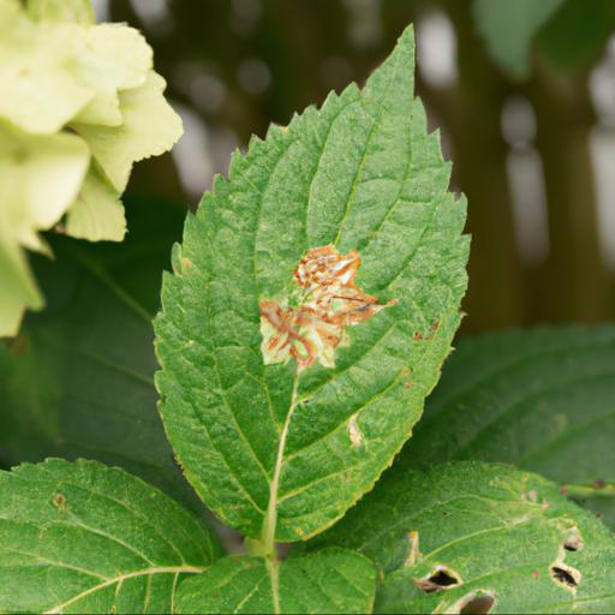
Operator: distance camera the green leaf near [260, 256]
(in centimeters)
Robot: about 26.0 centimeters
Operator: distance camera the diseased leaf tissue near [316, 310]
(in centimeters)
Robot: about 26.5 centimeters
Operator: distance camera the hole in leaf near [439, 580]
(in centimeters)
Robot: about 25.7 centimeters
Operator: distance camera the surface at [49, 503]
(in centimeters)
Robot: about 26.2 centimeters
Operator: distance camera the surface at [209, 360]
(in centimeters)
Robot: about 26.0 centimeters
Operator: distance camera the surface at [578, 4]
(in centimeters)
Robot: about 37.1 centimeters
